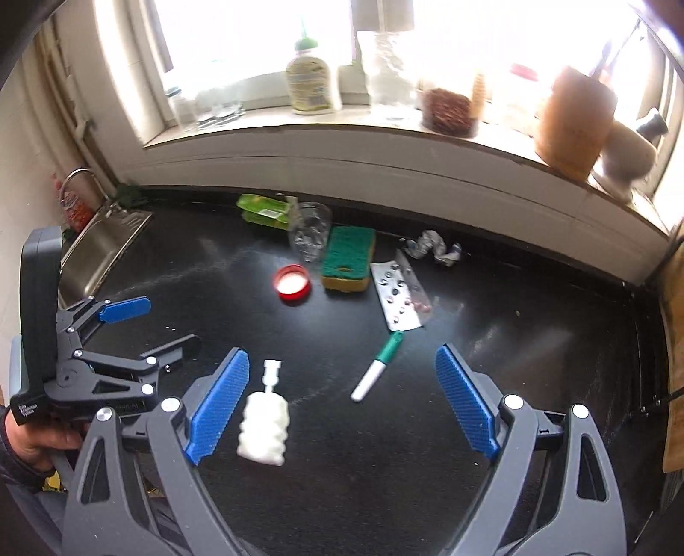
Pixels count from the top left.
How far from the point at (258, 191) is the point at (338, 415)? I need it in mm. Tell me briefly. Somewhere around 398 mm.
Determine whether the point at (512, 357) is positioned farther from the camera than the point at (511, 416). Yes.
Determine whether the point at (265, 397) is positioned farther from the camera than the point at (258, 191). No.
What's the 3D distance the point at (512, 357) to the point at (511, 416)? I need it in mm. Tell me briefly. ~268 mm
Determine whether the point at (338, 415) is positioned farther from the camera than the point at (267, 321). No.
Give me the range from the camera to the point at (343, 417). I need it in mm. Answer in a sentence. I'd estimate 261 mm.
